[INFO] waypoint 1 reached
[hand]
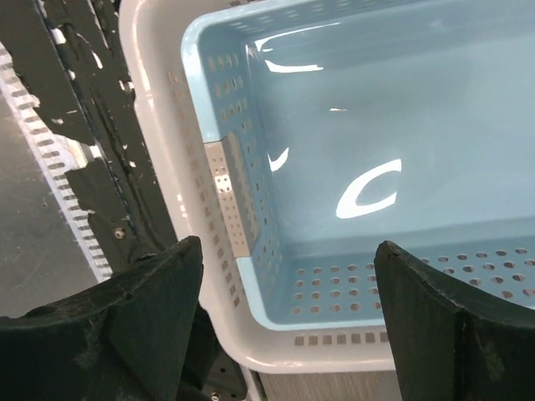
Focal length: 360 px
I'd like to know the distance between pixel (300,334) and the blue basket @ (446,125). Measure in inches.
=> 7.7
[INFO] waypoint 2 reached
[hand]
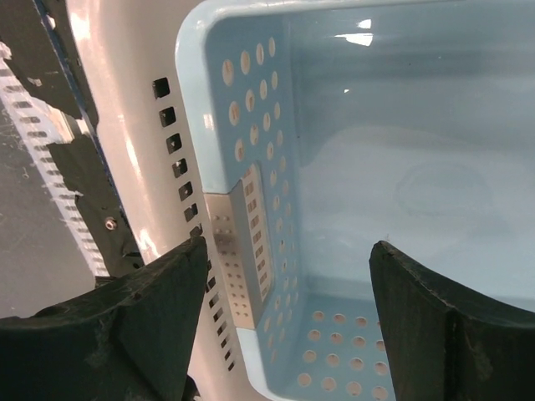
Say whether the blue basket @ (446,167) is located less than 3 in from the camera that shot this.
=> no
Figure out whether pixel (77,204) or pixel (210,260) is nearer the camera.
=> pixel (210,260)
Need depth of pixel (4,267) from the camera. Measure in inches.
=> 15.4
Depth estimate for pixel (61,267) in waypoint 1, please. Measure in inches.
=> 15.6
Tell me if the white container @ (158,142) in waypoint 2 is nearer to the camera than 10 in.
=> yes
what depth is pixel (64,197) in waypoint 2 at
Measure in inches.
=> 12.2
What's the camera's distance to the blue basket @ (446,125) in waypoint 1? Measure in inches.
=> 10.7
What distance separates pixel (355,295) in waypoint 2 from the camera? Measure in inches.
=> 10.4
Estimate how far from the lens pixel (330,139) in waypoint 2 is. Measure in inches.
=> 8.4
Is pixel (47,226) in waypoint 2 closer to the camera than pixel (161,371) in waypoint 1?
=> no
